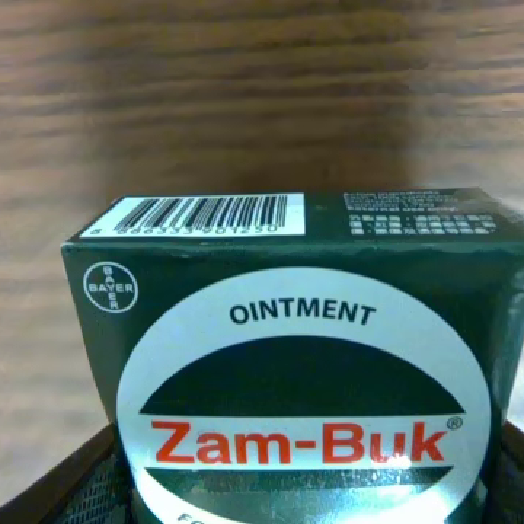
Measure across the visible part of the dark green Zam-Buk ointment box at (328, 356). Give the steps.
True size ≈ 6.0 cm
Edges: (89, 356), (518, 356)
Apparent size = 518 − 89 = 429 px
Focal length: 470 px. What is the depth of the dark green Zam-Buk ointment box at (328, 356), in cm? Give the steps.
Distance from the camera = focal length × true size / apparent size = 470 × 6.0 / 429 = 6.6 cm
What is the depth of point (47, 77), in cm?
10.0
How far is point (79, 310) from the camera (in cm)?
6.3
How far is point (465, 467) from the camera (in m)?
0.072
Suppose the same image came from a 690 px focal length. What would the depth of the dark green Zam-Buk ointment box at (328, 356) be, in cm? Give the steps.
Distance from the camera = focal length × true size / apparent size = 690 × 6.0 / 429 = 9.7 cm
